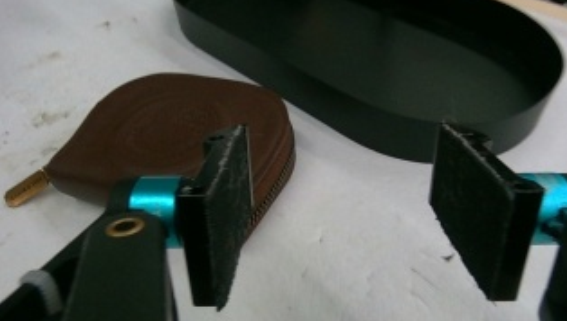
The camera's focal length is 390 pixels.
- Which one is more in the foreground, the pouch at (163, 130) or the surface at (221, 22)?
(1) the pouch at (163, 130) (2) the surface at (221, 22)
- 1
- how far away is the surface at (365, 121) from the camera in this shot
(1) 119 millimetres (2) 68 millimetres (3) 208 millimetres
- 3
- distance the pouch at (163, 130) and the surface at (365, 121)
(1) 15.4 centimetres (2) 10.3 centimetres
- 2
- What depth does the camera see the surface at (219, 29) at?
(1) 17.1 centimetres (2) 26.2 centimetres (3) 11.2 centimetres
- 2
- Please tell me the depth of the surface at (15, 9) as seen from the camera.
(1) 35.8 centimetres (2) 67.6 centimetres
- 1
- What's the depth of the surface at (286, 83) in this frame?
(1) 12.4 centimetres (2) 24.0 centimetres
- 2
